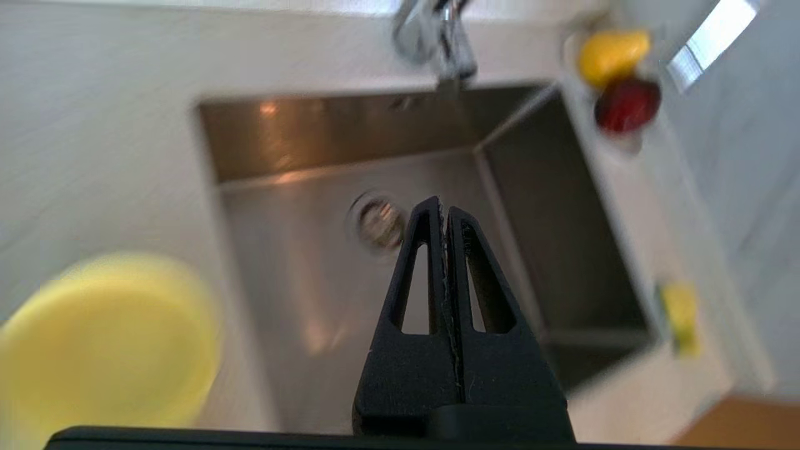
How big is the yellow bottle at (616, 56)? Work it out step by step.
Real size ~ 7.2 cm
Edge pixels: (603, 31), (626, 75)
Size in pixels = sqrt((626 - 603)**2 + (75 - 31)**2) = 50 px
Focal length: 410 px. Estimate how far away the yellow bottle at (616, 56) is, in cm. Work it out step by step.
Distance from the camera = focal length * real size / size in pixels = 410 * 7.2 / 50 = 59.0 cm
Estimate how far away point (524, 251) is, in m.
0.694
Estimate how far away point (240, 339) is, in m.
0.294
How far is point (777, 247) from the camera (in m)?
0.513
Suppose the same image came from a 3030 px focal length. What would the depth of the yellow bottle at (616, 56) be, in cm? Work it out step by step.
Distance from the camera = focal length * real size / size in pixels = 3030 * 7.2 / 50 = 436.3 cm
